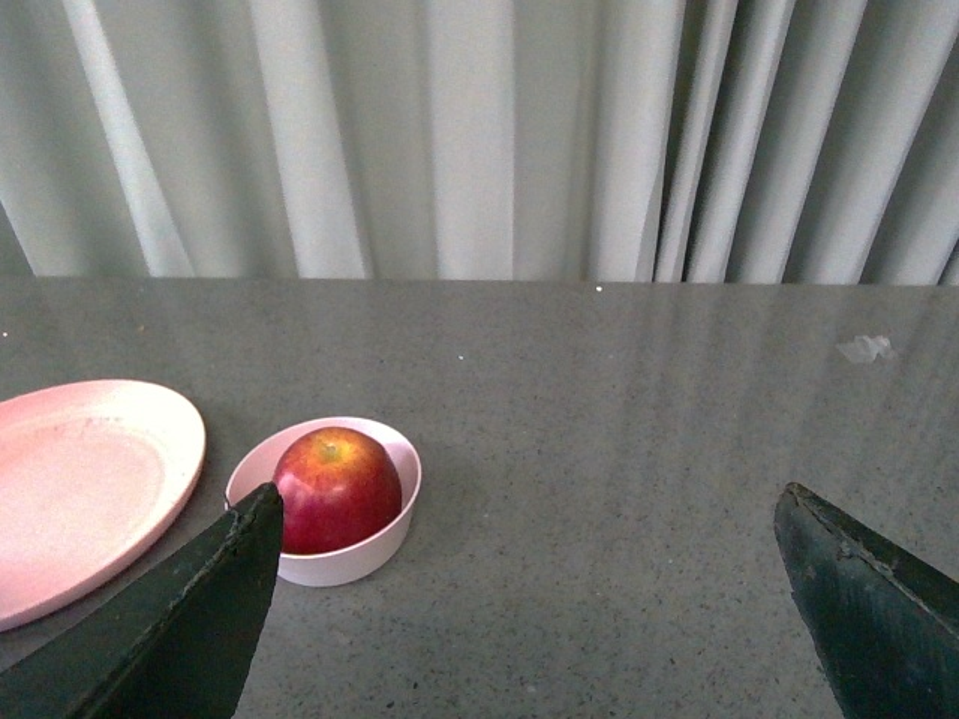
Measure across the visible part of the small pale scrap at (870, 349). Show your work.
True size ≈ 5.6 cm
Endpoints: (838, 349), (893, 349)
Size in pixels = 893 - 838 = 55 px
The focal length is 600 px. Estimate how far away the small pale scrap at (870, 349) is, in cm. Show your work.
Depth = focal length * true size / size in pixels = 600 * 5.6 / 55 = 61.1 cm
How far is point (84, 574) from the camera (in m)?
0.34
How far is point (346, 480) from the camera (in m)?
0.34
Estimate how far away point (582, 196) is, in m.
0.67
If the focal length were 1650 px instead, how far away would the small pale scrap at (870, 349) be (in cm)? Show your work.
Depth = focal length * true size / size in pixels = 1650 * 5.6 / 55 = 168.0 cm
